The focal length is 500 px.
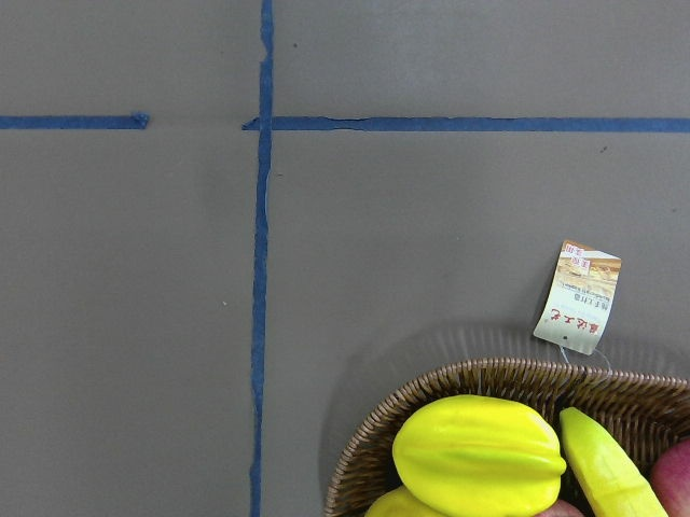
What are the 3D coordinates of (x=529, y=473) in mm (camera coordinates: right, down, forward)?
(107, 126, 290)

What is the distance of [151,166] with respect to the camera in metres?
0.373

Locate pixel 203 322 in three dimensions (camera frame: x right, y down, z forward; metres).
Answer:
(-0.106, 0.049, 0.371)

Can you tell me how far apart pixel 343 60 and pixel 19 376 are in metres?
0.341

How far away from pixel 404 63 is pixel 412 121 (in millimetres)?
43

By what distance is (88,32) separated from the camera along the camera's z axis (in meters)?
0.376

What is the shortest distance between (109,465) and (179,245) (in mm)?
175

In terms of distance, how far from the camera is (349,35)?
0.364 m

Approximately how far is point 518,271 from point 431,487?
0.158 metres

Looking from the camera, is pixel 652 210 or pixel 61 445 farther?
pixel 61 445

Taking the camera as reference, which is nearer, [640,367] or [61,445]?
[640,367]

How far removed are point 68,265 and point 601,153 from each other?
1.311ft

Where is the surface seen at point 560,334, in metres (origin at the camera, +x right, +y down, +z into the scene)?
(0.148, 0.054, 0.346)

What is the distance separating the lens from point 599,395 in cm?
32.7

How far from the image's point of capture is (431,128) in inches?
14.18

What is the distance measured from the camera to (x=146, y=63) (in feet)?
1.224

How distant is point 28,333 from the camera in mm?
379

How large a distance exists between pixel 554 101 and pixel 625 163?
6.6 centimetres

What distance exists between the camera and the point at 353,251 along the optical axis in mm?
364

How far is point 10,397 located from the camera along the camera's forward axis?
38.0cm
